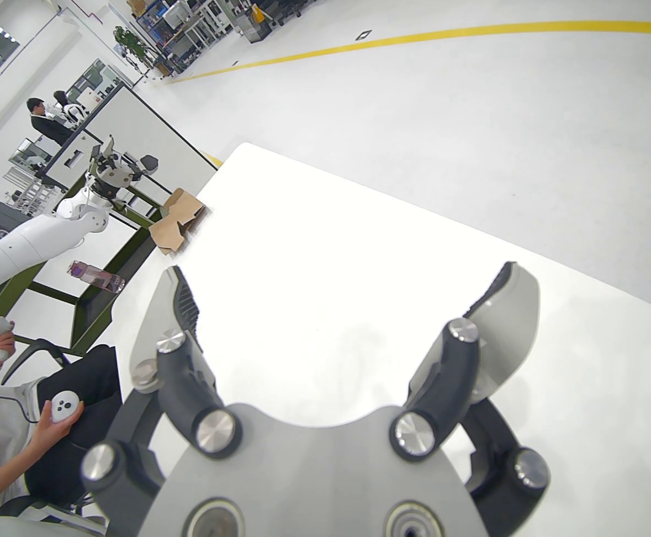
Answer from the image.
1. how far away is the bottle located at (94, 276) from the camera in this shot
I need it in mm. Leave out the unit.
944
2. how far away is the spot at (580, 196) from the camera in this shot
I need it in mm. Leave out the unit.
772
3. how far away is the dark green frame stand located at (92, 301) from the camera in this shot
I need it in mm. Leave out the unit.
1029
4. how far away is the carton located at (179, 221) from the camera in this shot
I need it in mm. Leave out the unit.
638
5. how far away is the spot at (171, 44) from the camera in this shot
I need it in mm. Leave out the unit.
4013
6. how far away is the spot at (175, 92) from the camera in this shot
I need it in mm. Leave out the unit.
3855
